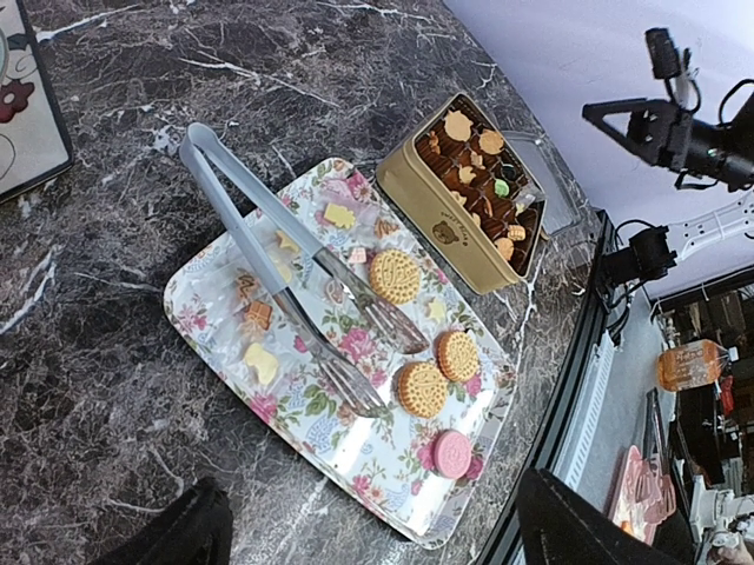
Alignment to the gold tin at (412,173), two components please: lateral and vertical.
Move the gripper 0.038 metres right and 0.033 metres up.
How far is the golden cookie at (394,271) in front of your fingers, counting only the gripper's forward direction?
Roughly 0.252 metres.
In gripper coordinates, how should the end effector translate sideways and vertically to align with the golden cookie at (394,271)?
The sideways and vertical offset from the gripper's axis to the golden cookie at (394,271) is 0.019 metres right and 0.041 metres down.
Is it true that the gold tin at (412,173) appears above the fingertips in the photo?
Yes.
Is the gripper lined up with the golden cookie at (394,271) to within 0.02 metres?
no
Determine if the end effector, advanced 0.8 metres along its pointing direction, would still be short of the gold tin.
no
